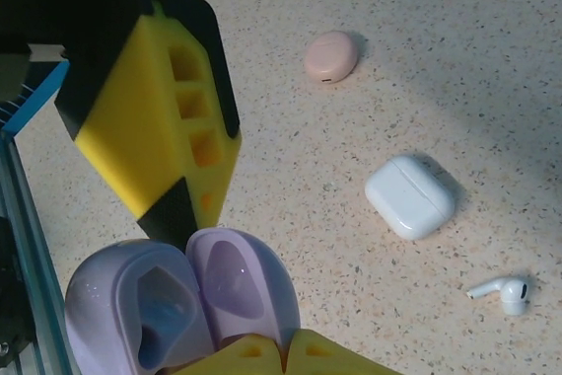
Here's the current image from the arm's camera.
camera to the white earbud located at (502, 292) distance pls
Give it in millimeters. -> ~226 millimeters.
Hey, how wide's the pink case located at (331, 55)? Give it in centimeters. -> ~4.8 centimeters.
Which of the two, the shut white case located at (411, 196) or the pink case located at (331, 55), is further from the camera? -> The pink case.
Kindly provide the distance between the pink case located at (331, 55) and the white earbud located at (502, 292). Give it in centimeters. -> ~23.0 centimeters.
